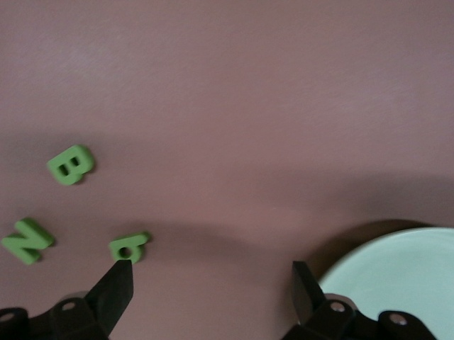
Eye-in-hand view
### Any idea how wide the green letter at <68, 166> is?
1.0in.

